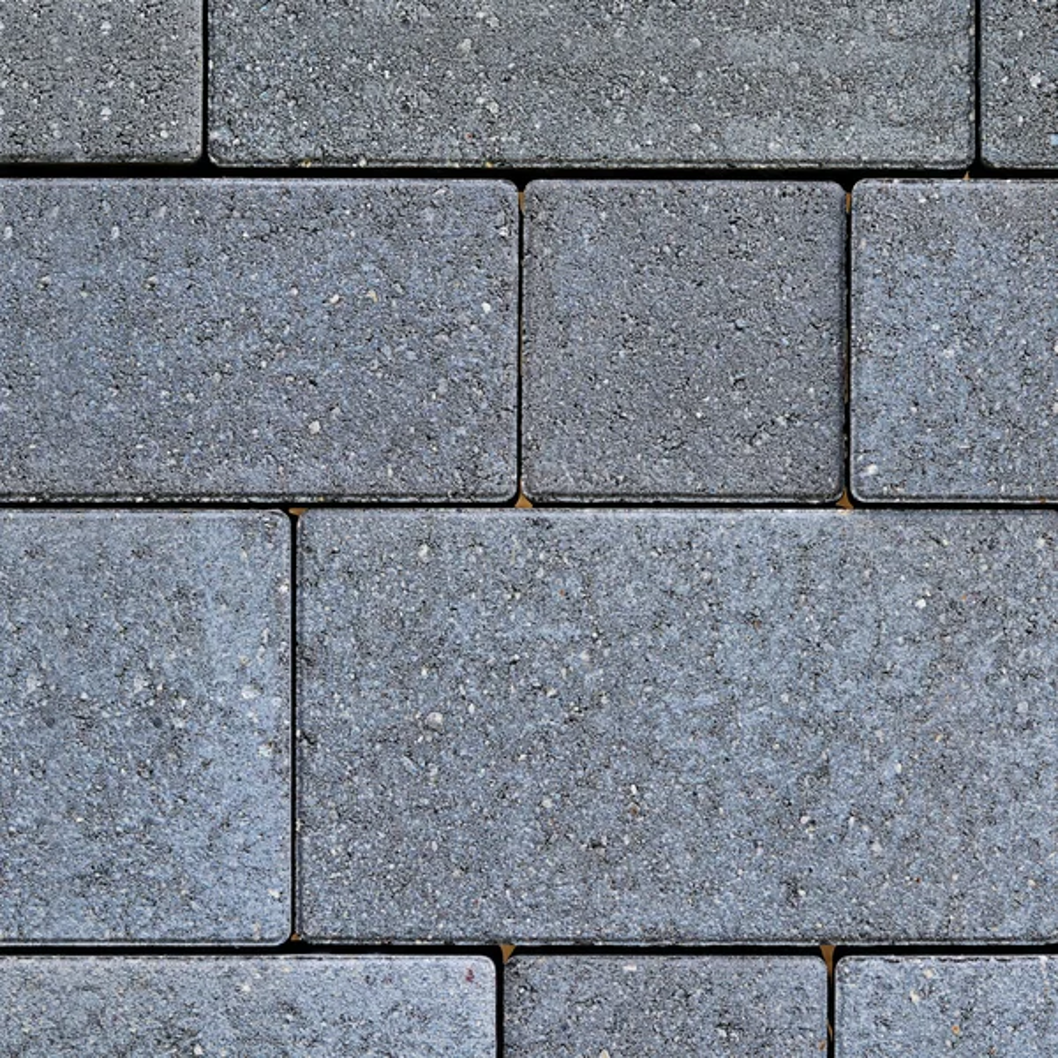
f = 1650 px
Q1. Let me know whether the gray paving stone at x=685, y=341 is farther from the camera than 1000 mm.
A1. No.

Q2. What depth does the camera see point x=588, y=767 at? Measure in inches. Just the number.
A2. 30.6

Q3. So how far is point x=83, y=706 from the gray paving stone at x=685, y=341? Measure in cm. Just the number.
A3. 33.3

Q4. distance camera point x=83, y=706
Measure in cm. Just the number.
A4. 78.0

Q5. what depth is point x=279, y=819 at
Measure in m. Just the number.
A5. 0.780

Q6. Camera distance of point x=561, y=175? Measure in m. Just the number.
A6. 0.783

